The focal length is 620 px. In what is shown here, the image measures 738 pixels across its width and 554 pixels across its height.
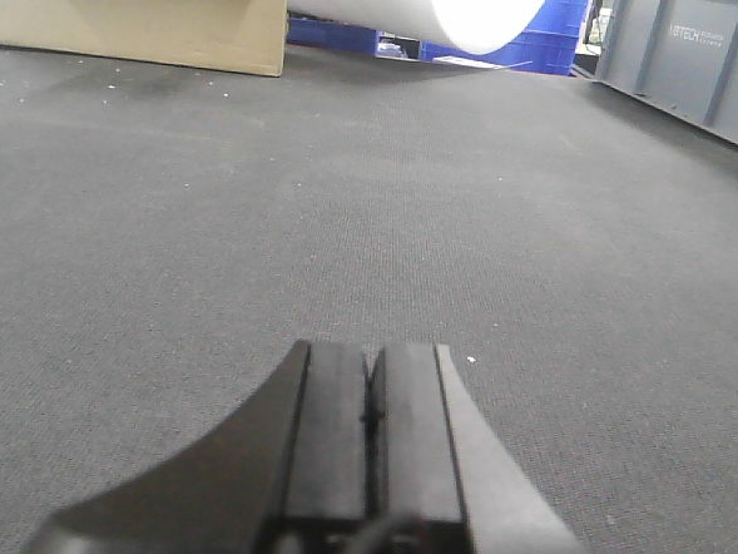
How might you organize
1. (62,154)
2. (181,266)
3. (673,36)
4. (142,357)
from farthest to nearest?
(673,36)
(62,154)
(181,266)
(142,357)

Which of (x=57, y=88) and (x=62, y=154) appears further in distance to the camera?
(x=57, y=88)

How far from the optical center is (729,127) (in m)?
0.911

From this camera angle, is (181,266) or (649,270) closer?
(181,266)

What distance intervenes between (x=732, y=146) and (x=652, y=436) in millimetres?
750

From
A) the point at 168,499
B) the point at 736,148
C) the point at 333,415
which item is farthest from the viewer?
the point at 736,148

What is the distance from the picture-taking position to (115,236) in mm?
442

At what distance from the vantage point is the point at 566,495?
278mm

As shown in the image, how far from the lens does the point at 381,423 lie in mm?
91

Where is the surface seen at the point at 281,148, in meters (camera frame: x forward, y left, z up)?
(0.667, 0.095, 0.140)

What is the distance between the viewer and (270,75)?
995 millimetres

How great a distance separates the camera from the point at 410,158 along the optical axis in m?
0.687

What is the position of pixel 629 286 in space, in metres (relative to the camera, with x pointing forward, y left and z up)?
(0.473, -0.196, -0.007)

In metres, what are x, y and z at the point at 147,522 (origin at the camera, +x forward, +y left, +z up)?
(0.063, 0.022, -0.024)

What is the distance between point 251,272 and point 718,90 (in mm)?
839

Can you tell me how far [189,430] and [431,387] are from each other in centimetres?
21.0

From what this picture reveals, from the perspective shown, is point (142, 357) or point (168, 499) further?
point (142, 357)

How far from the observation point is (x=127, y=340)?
33.6cm

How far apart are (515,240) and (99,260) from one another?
0.322 metres

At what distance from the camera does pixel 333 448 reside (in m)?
0.086

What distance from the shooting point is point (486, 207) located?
22.87 inches

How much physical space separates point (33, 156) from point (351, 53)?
85.9 centimetres

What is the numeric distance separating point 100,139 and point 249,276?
1.065ft
